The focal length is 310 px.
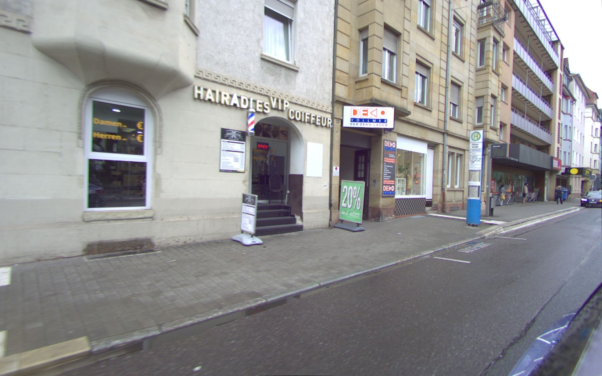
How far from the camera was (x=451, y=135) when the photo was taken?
16.0 m

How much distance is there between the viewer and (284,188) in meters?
11.4

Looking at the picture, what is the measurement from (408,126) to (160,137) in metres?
10.3

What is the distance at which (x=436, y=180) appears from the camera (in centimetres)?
1550

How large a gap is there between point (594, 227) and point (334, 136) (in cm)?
1083

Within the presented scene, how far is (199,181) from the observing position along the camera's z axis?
23.2 feet

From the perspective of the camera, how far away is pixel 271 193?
38.8 ft

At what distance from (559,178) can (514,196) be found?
22.4 meters

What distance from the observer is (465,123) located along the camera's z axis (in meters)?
17.3

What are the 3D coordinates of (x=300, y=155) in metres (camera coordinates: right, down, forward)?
(0.11, -0.85, 9.38)

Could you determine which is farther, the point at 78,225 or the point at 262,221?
the point at 262,221

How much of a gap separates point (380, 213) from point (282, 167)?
416cm

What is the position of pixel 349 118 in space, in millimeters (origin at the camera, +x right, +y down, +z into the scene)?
(1726, -2089, 10316)

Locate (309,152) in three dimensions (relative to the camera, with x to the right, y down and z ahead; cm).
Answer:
(39, -92, 939)

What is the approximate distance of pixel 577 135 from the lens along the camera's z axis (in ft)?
145

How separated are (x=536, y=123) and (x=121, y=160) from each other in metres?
33.2

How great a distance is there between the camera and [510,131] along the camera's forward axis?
88.5 feet

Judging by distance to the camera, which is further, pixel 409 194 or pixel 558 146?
pixel 558 146

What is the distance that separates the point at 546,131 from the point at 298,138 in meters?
32.5

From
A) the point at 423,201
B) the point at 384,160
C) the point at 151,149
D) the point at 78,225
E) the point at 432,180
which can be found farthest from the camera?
the point at 432,180

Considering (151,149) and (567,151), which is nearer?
(151,149)

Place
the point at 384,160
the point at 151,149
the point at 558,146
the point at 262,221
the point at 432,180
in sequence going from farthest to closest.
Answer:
the point at 558,146 > the point at 432,180 > the point at 384,160 > the point at 262,221 > the point at 151,149

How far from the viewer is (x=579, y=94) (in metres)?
44.0
